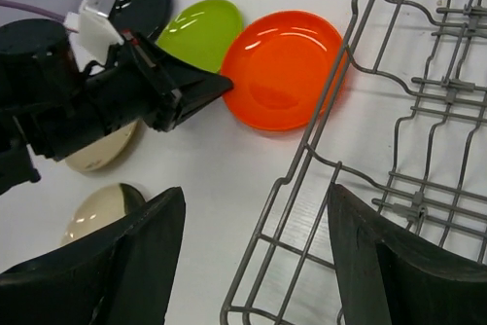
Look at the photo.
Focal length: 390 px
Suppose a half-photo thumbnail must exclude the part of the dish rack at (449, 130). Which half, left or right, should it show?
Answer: left
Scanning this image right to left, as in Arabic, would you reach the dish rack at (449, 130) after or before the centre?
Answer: before
